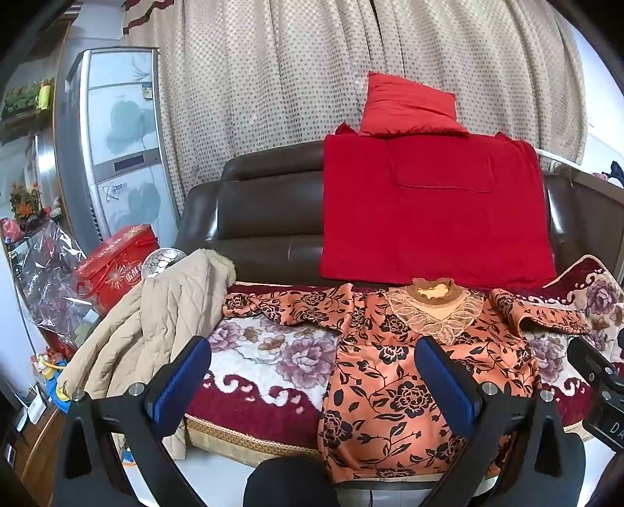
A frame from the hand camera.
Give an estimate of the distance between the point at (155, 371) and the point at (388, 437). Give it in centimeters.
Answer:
44.4 cm.
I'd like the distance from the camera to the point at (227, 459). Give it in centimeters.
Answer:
34.1 cm.
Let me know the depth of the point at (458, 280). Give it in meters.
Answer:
0.609 m.
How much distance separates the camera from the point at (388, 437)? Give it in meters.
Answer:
0.276 m.
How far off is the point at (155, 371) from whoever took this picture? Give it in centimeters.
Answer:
37.5 cm.
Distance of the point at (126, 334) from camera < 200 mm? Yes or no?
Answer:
No.
